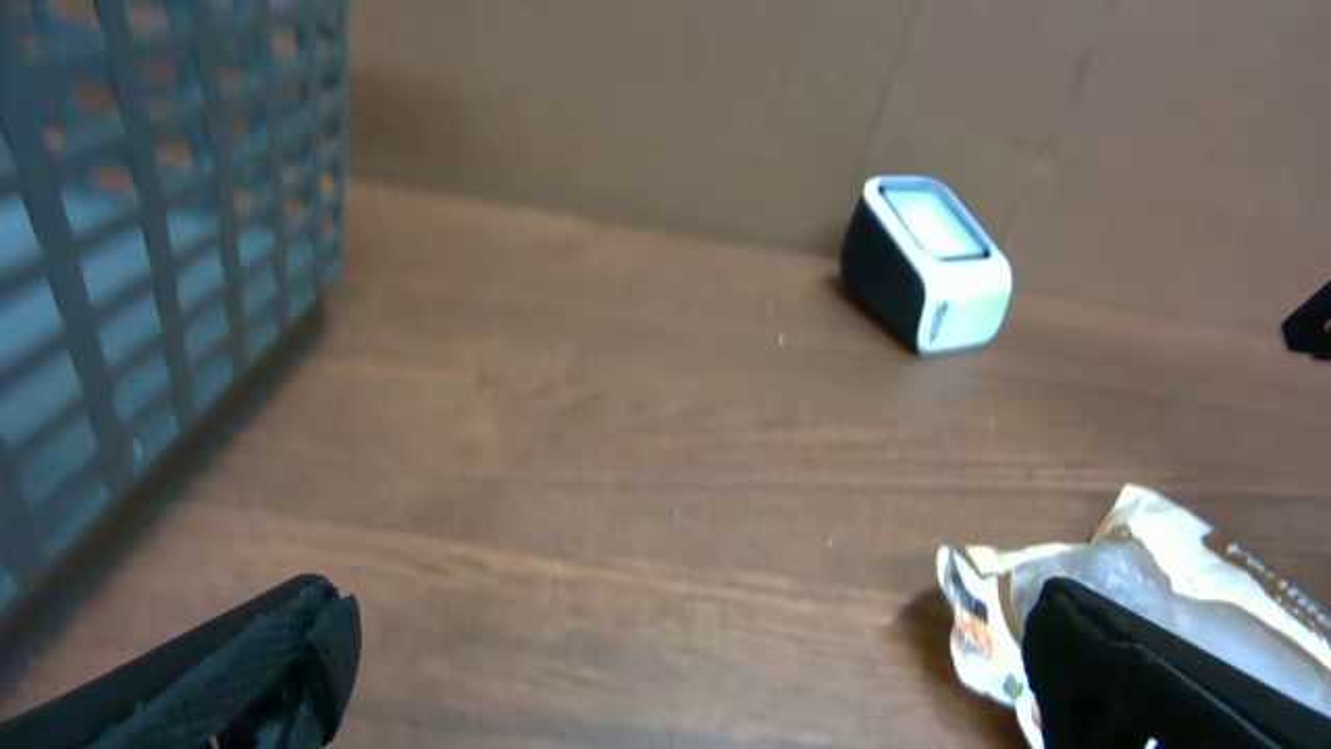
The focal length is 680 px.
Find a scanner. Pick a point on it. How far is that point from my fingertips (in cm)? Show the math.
Where the fingertips would meet: pixel (661, 615), depth ~ 9.5 cm
Scanner: pixel (926, 256), depth ~ 46.6 cm
Forward = object depth - fingertip depth = 46.6 - 9.5 = 37.1 cm
Right of the fingertips ~ 17.9 cm
Down from the fingertips ~ -11.6 cm
Straight-line distance = sqrt(forward**2 + right**2 + down**2) = sqrt(37.1**2 + 17.9**2 + (-11.6)**2) = 42.8 cm
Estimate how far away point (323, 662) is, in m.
0.089
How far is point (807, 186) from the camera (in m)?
0.579
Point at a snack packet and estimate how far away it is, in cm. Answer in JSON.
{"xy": [978, 604], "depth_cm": 26.7}
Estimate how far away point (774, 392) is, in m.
0.417
